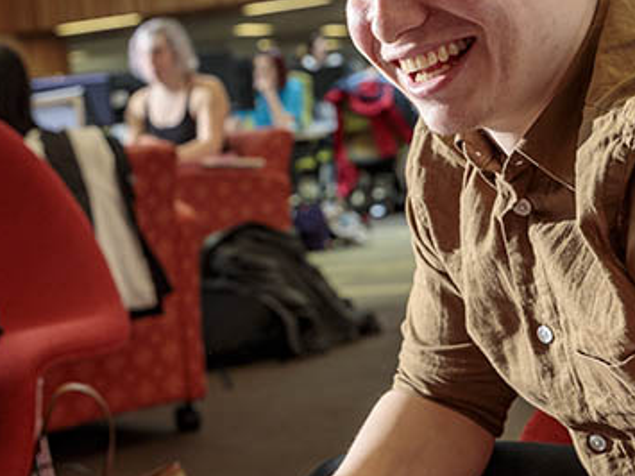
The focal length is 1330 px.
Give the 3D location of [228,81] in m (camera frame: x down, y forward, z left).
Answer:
(-1.31, 11.03, 0.75)

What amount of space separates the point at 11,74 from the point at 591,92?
11.0ft

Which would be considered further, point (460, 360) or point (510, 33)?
point (460, 360)

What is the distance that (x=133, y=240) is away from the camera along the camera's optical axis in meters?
4.06

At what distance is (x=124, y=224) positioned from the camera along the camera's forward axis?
4055 mm

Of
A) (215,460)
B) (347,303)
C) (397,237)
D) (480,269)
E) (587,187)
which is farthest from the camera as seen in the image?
(397,237)

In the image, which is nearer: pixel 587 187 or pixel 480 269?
pixel 587 187

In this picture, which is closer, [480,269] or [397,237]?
[480,269]

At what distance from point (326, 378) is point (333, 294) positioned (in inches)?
35.7

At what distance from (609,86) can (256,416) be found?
11.3 feet

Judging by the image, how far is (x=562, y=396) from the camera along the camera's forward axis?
1.30 metres

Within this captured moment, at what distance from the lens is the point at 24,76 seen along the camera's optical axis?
424 centimetres

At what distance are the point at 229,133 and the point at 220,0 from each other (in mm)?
7736

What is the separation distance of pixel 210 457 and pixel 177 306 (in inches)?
23.8

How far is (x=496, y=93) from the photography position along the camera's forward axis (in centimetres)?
121

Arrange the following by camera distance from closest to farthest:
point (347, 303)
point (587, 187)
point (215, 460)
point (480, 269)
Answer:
point (587, 187), point (480, 269), point (215, 460), point (347, 303)

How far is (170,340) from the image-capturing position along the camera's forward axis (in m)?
4.31

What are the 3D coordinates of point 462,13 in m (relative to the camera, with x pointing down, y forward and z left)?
(-0.20, 1.18, -0.13)

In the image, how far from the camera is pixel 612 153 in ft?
3.51

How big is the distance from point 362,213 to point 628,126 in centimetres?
1080

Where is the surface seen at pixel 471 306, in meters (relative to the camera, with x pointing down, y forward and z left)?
(0.07, 1.37, -0.16)

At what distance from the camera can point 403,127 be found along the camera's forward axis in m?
10.1

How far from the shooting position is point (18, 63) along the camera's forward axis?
4.28 meters
